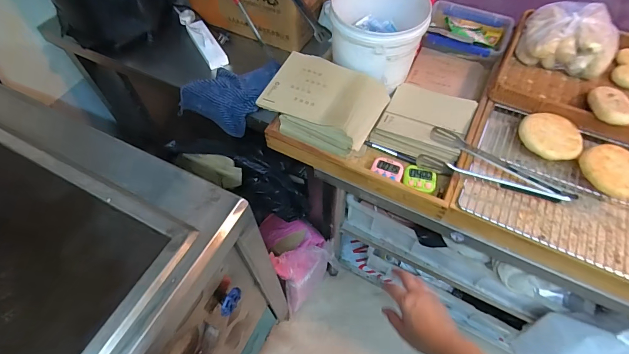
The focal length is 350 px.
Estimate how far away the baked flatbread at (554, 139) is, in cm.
70.0
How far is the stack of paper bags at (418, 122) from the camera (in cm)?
78.3
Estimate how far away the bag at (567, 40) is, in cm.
80.9
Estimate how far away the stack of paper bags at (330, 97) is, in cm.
76.0
